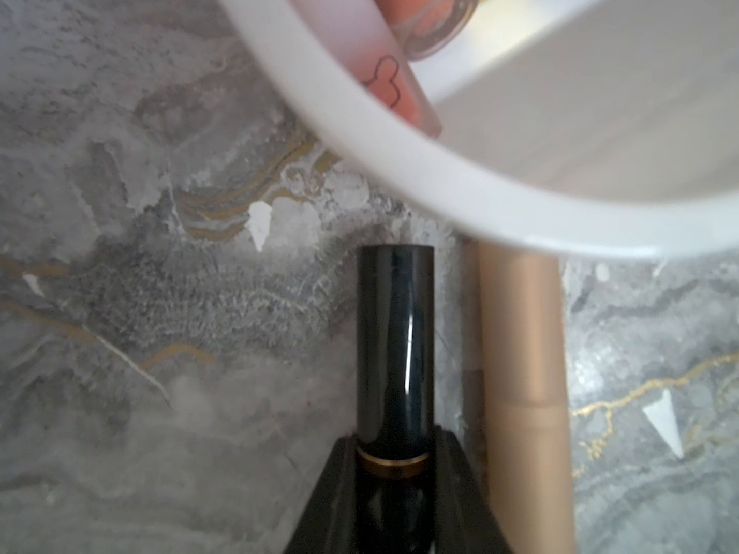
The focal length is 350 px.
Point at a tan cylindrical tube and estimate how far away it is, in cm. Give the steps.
Position in the image: (526, 402)
Edges: (484, 400), (567, 396)
Apparent span = sqrt((567 - 484)^2 + (400 - 396)^2) = 83 px
Physical span ≈ 1.9 cm
Depth = focal length * physical span / apparent span = 350 * 1.9 / 83 = 8.0 cm
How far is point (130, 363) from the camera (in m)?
0.093
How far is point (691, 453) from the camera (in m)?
0.103
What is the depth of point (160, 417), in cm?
9.3
